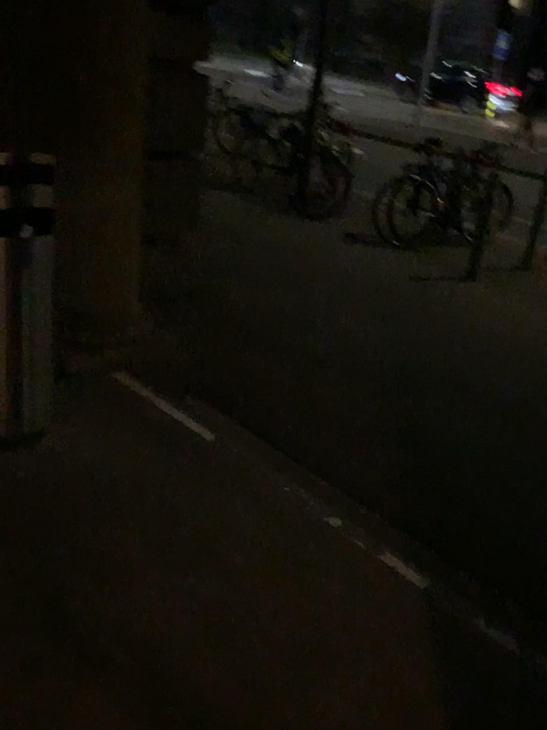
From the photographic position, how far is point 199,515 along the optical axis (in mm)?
2556

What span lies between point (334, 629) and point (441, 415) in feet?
6.69

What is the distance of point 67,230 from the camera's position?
3.40 meters

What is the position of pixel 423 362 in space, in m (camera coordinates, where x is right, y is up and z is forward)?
(0.93, 0.02, 4.65)

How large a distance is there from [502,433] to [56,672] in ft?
8.73

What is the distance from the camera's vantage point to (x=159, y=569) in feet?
7.47

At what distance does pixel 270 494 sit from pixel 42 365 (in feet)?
3.06

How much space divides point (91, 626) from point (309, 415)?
6.30 ft

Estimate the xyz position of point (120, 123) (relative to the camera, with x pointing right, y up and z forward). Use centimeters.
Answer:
(-63, 100, 314)

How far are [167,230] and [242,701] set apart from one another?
353 centimetres

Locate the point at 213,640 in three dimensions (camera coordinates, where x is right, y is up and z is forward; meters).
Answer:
(-0.16, -0.74, 2.03)

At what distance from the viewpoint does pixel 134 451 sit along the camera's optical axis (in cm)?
290

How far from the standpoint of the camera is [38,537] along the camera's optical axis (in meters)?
2.34

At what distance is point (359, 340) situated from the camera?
4.83 m

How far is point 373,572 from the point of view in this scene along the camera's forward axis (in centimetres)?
239

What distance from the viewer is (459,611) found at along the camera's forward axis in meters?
2.26

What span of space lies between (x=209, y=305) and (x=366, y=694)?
11.1 ft

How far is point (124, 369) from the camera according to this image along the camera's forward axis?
3.55 m
